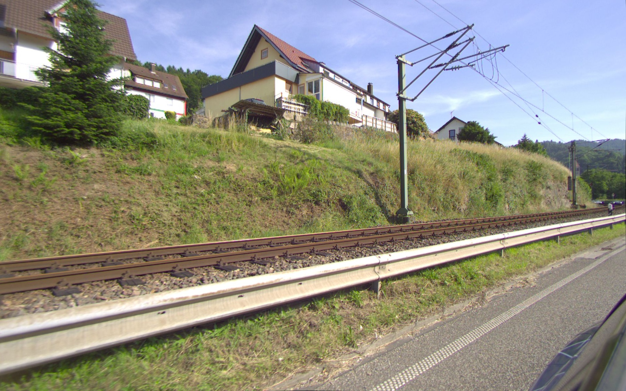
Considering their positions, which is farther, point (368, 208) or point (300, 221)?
point (368, 208)

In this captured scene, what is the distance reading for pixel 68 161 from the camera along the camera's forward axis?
10.7m

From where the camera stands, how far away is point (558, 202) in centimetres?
3232

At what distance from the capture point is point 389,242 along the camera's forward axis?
291 inches

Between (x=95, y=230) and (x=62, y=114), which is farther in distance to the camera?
(x=62, y=114)

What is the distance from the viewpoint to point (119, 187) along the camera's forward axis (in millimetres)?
10392

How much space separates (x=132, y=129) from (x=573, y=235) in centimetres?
1671

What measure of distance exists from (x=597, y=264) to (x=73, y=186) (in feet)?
45.8

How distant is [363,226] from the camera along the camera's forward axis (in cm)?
1095

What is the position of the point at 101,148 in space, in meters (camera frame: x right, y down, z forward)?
(-7.62, -1.54, 11.92)

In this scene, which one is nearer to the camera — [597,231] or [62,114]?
[62,114]

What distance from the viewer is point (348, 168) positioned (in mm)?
15708

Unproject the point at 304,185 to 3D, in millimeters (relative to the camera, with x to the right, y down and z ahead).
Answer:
(-207, -237, 13623)

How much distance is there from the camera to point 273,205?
1256 centimetres

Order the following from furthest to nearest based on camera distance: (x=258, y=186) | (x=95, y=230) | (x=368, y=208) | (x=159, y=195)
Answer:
(x=368, y=208) → (x=258, y=186) → (x=159, y=195) → (x=95, y=230)

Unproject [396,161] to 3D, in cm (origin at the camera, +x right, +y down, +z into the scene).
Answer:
(473, -158, 1738)

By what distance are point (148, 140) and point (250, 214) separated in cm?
505

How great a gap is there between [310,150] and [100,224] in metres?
10.4

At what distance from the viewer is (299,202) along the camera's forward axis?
12.8m

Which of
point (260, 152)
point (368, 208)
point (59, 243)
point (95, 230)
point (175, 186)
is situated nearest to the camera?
point (59, 243)

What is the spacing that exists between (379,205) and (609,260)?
337 inches

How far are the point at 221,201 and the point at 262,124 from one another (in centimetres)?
1029

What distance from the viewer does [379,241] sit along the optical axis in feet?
24.1
